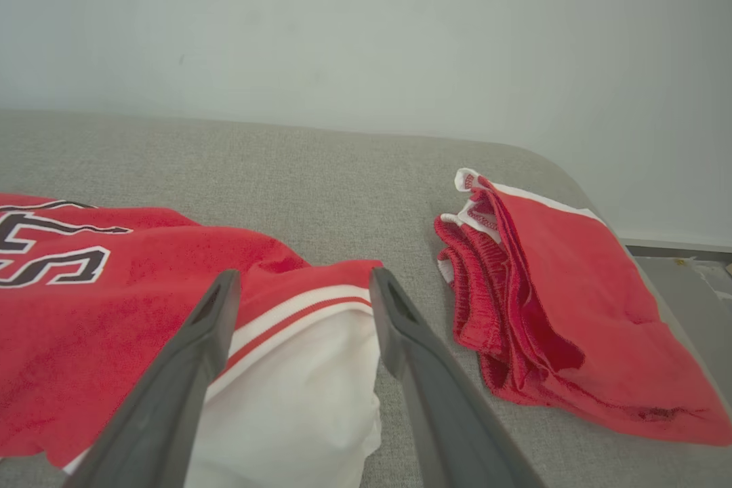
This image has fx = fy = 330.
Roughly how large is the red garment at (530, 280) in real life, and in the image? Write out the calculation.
Physical size ≈ 18.2 cm
Edge pixels: (460, 169), (628, 433)
Size in pixels = √((628 − 460)² + (433 − 169)²) = 313 px
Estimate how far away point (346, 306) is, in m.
0.146
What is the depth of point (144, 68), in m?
0.423
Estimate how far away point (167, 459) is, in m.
0.058
